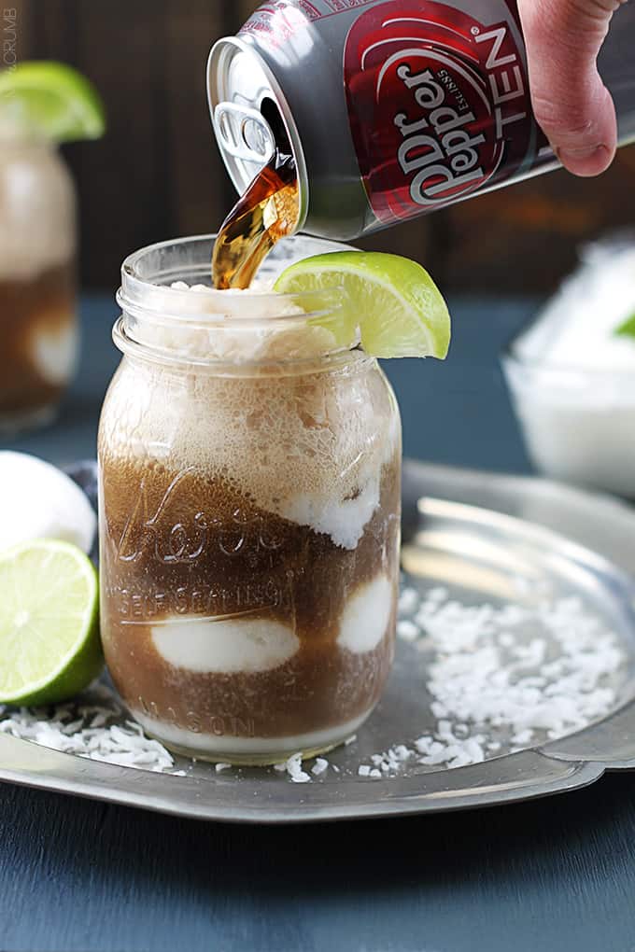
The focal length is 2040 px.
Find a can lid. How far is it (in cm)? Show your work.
Position in the image: (249, 114)
Edges: (223, 38), (297, 229)
Span in the image = √((297 - 223)² + (229 - 38)²) = 205 px
Actual span ≈ 5.3 cm
Distance from the camera = focal length · actual span / span in the image = 2040 · 5.3 / 205 = 52.7 cm
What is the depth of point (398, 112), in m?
0.512
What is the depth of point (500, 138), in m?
0.526
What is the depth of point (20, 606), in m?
0.571
